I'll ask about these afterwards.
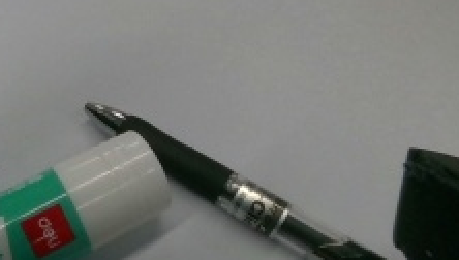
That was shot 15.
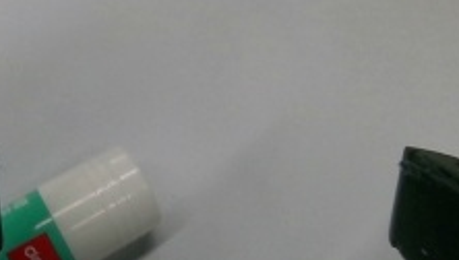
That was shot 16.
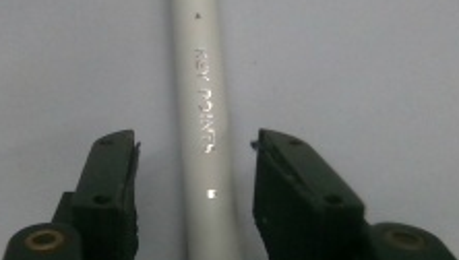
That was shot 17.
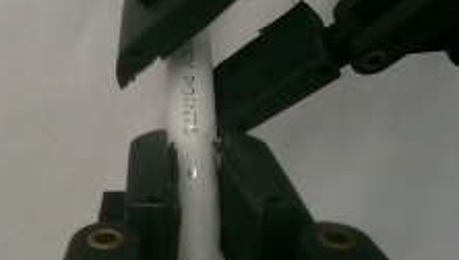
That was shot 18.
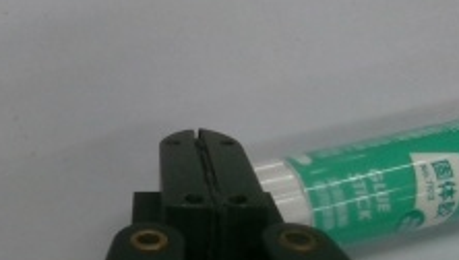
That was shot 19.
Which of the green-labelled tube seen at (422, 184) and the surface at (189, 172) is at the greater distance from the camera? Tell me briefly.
My answer is the green-labelled tube seen at (422, 184).
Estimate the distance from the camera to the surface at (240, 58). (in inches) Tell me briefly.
It's roughly 5.9 inches from the lens.
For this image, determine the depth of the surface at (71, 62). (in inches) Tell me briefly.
It's roughly 5.4 inches from the lens.
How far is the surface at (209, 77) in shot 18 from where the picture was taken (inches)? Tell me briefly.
Approximately 3.9 inches.
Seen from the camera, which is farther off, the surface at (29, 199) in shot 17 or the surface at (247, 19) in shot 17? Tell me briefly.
The surface at (247, 19) in shot 17.
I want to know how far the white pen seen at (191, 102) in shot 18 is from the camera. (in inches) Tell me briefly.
3.7 inches from the camera.
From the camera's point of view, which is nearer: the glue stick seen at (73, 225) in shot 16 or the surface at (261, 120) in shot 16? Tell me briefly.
The glue stick seen at (73, 225) in shot 16, I think.
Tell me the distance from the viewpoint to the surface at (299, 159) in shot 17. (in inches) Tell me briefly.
That's 3.4 inches.
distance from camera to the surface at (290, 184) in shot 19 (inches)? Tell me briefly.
Its depth is about 4.2 inches.
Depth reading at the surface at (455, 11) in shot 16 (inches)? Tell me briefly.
It's roughly 7.9 inches from the lens.
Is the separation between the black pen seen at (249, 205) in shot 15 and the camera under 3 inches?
no
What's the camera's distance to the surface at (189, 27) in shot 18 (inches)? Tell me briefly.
The depth is 3.4 inches.
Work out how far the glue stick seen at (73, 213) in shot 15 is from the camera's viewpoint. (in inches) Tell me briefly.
About 4.2 inches.
